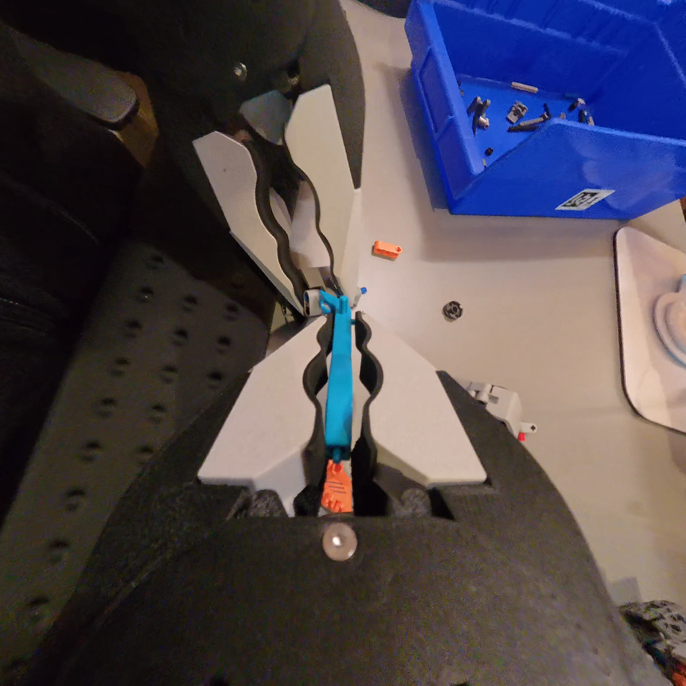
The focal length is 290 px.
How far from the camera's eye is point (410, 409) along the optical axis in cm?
8.0

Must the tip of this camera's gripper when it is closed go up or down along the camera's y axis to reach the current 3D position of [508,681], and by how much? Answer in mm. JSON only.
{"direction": "down", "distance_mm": 58}

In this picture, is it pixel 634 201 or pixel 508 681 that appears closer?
pixel 508 681

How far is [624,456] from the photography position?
0.257 metres

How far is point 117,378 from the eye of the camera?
154 mm

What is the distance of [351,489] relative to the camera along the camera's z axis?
18.9 centimetres

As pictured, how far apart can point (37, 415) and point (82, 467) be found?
0.116 ft

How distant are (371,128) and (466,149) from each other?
101 mm

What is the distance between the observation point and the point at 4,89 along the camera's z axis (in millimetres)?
123

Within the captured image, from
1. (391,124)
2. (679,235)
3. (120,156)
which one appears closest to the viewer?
(120,156)

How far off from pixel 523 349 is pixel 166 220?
0.296 metres

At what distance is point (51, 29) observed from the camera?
18.3 centimetres

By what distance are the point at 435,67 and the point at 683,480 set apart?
1.428 feet

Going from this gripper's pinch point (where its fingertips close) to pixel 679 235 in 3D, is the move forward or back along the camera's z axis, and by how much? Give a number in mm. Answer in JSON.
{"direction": "forward", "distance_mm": 218}

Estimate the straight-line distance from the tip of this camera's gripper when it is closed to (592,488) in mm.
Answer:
263

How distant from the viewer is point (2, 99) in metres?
0.122

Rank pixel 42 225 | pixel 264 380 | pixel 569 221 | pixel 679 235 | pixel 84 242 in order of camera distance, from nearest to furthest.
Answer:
1. pixel 264 380
2. pixel 42 225
3. pixel 84 242
4. pixel 569 221
5. pixel 679 235

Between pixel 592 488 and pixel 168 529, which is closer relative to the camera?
pixel 168 529

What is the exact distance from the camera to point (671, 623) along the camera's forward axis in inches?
7.47

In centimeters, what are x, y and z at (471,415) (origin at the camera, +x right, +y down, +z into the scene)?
(3.5, 2.0, 7.9)

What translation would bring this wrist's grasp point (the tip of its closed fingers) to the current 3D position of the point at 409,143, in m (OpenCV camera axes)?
(0.065, -0.182, 0.133)

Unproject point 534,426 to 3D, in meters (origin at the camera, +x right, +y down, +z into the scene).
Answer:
(0.153, 0.067, 0.231)

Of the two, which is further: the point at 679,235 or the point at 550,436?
the point at 679,235

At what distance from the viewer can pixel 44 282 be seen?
0.437 feet

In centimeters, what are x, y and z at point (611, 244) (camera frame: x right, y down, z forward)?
(30.8, -11.3, 33.0)

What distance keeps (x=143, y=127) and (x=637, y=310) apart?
0.626m

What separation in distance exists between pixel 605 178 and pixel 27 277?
399mm
